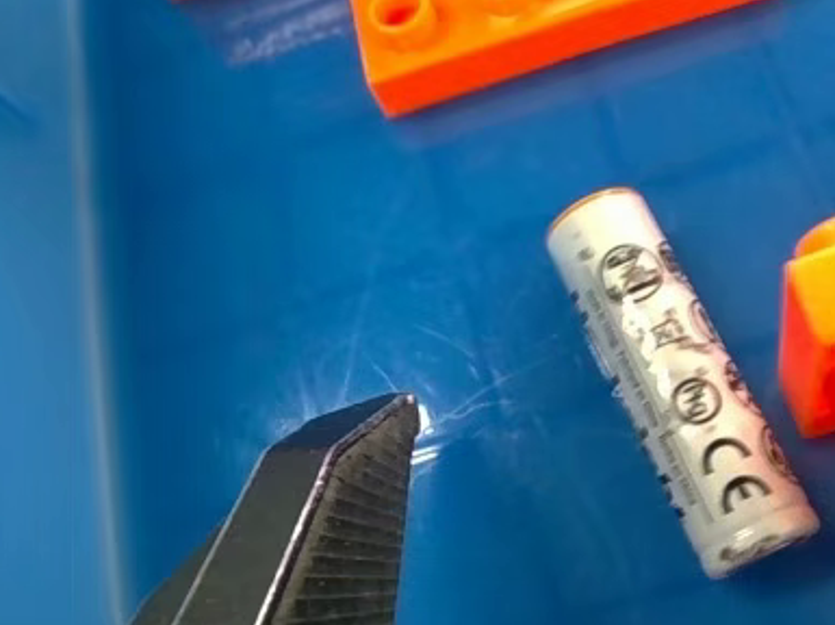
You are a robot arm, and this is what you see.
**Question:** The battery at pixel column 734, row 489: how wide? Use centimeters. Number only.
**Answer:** 1.4

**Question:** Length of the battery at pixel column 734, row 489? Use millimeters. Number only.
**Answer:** 50

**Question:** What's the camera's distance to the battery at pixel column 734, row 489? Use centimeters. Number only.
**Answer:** 9.8

